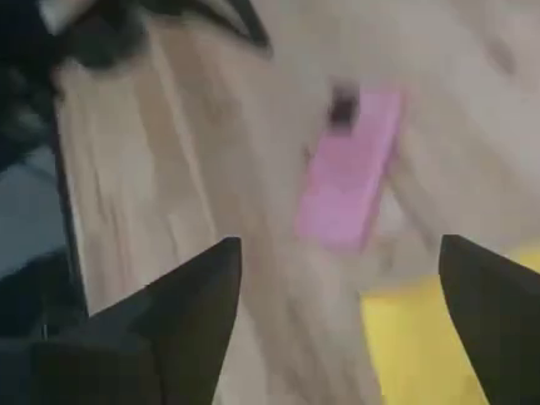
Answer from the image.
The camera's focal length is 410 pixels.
gap fingertips the yellow fabric at [420, 361] (mm):
188
TCP advance needed to reach the pink case at [353, 152] (mm):
257
the pink case at [353, 152] left-right relation to gripper:
right
